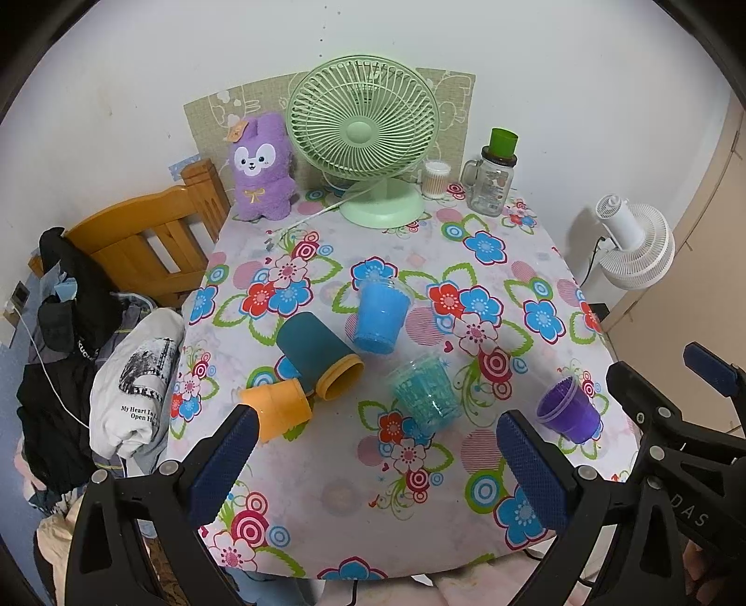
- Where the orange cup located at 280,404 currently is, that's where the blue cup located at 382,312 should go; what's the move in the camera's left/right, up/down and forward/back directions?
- Left by 11.2 cm / down by 10.3 cm / back by 5.6 cm
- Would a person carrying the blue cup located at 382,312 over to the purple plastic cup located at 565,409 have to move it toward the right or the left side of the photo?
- Right
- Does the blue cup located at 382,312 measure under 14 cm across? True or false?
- True
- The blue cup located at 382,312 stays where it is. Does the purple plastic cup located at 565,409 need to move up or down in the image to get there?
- Up
